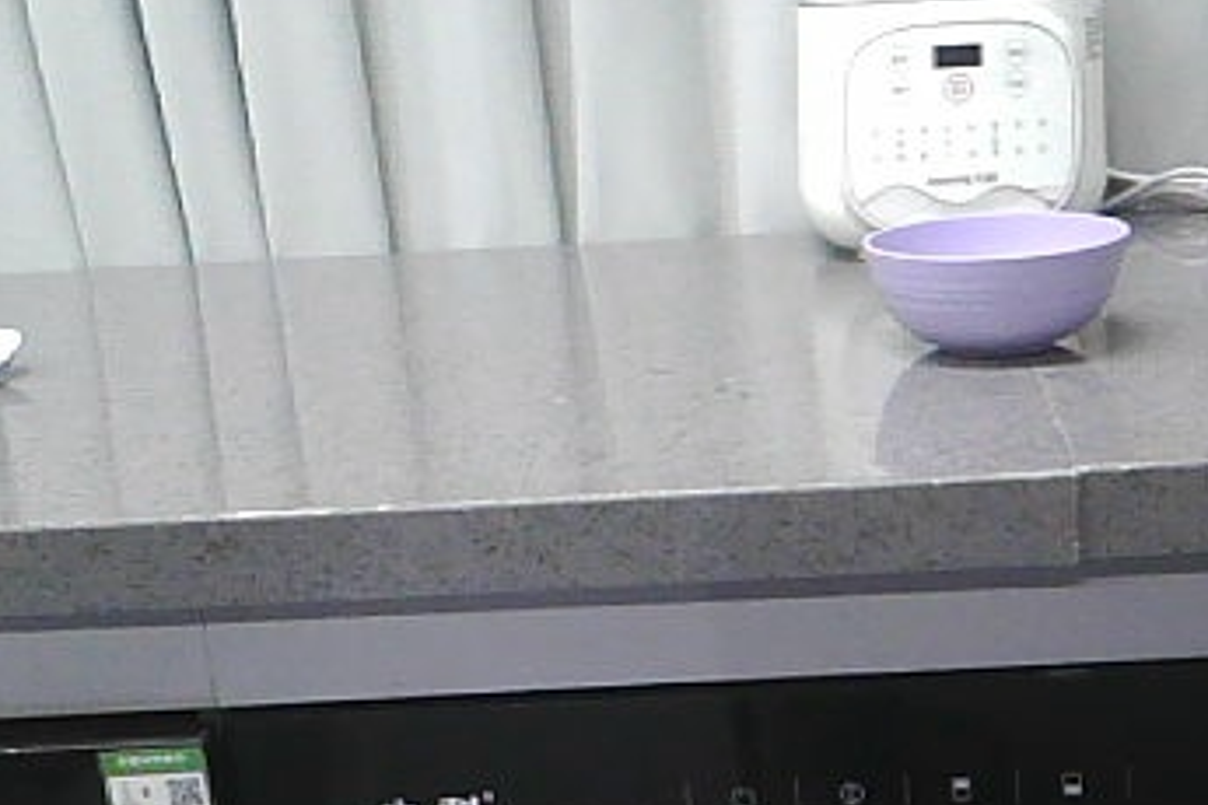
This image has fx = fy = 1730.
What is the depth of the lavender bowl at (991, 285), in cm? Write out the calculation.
Real size ≈ 11.5 cm
Opposite edges: (879, 292), (1113, 278)
Size in the image = √((1113 − 879)² + (292 − 278)²) = 234 px
Depth = focal length × real size ÷ size in the image = 1730 × 11.5 ÷ 234 = 85.0 cm
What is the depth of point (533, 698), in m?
0.75
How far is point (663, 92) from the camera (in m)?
1.30
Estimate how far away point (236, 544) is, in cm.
71.6
